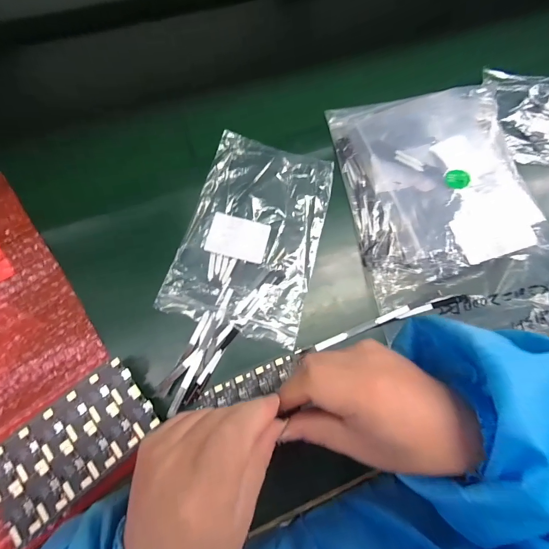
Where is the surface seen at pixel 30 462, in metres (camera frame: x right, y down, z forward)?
(-0.210, 0.158, 0.269)

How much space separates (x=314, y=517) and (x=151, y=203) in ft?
1.337

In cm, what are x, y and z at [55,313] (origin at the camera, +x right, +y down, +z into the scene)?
(-23.4, 3.9, 32.1)

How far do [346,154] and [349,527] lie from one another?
38.2cm

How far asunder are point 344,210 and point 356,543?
0.312 metres

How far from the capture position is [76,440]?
0.912ft

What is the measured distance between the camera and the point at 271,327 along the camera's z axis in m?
0.336

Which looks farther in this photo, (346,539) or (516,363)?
(346,539)

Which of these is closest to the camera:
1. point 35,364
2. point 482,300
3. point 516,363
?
point 516,363

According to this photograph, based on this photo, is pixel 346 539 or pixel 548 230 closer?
pixel 346 539

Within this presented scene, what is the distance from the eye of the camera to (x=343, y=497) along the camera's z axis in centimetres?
30.4

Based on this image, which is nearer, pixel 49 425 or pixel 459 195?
pixel 49 425

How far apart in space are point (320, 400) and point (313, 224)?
23.9 cm

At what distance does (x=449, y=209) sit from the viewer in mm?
355

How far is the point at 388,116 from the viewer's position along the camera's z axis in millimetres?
407

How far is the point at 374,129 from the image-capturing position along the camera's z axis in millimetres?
404

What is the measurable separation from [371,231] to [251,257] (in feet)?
0.490

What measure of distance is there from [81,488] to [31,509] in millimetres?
40

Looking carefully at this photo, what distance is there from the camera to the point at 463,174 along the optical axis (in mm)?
359

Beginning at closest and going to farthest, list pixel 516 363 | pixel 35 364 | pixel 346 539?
pixel 516 363 < pixel 346 539 < pixel 35 364

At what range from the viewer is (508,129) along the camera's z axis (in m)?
0.449

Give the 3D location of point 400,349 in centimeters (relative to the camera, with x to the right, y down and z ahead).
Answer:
(9.6, 5.5, 25.4)

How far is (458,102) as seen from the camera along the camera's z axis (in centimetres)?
40.2
